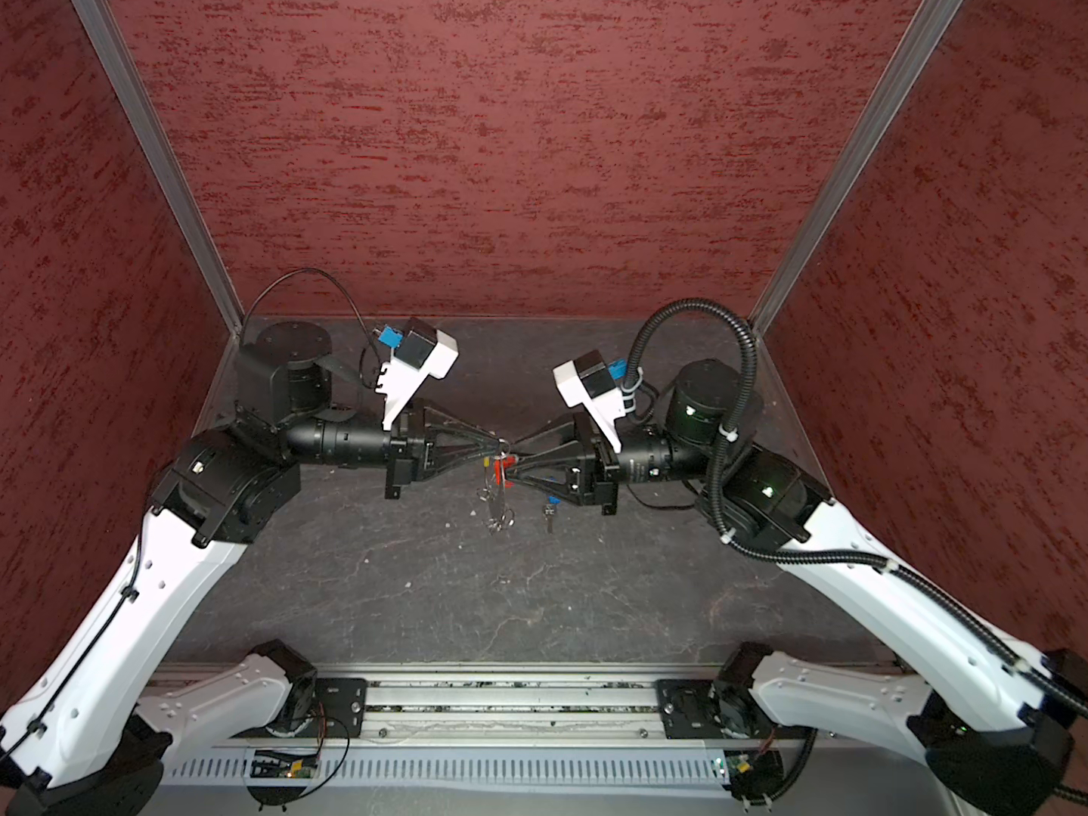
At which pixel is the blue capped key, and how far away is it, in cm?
(553, 501), 95.1 cm
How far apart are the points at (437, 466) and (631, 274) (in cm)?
82.4
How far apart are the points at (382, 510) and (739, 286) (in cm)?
89.3
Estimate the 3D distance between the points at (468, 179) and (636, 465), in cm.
67.2
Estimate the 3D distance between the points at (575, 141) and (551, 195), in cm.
11.0
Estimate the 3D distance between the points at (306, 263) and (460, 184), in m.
0.38
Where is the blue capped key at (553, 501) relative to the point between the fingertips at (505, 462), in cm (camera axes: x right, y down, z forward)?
10.6, 13.5, 40.7
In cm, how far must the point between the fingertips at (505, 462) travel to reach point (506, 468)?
1.4
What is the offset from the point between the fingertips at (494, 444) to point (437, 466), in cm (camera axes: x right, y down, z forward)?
-5.3, 1.8, -1.4
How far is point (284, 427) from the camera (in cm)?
42.5
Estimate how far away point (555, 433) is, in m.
0.55
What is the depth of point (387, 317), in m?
1.26
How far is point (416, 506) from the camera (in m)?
0.96
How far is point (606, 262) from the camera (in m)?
1.15
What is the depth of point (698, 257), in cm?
114.0
